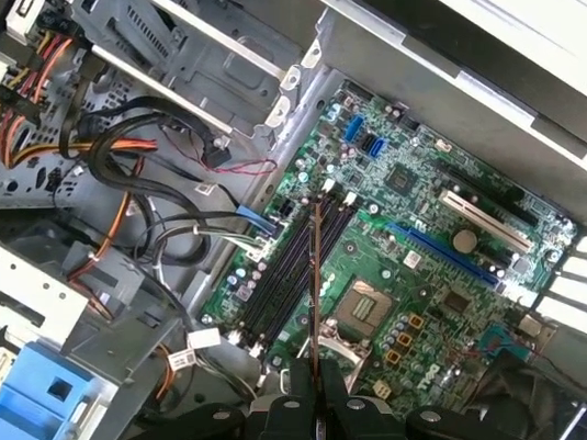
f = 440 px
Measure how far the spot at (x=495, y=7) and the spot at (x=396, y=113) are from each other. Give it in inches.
5.3 inches
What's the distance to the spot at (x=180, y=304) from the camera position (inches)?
13.2 inches
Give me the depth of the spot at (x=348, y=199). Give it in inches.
13.8 inches
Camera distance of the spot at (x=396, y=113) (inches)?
14.0 inches
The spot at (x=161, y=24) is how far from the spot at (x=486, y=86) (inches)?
9.0 inches
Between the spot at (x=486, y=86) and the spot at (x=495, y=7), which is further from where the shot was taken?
the spot at (x=495, y=7)
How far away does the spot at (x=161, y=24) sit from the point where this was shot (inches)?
12.5 inches
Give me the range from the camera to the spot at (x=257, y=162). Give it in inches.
14.6 inches
